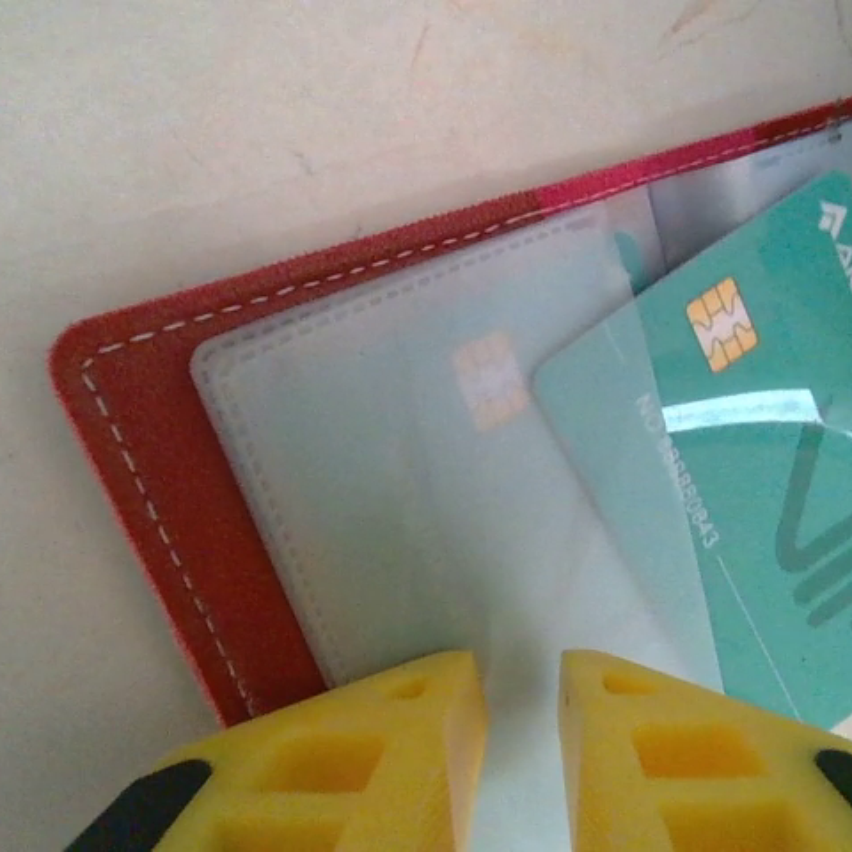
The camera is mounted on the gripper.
Which side edge of the image is the red card holder at (x=135, y=462) close to, left or right? Answer in JSON.
=> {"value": "left"}
Should an alarm that triggers when the teal credit card at (x=783, y=499) is right of the gripper in the camera view stay silent? Answer in JSON.
=> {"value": "no"}
To get the red card holder at (x=135, y=462) out of the picture by the shortest sideways route, do I slide it left or right? Answer in JSON.
=> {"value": "left"}
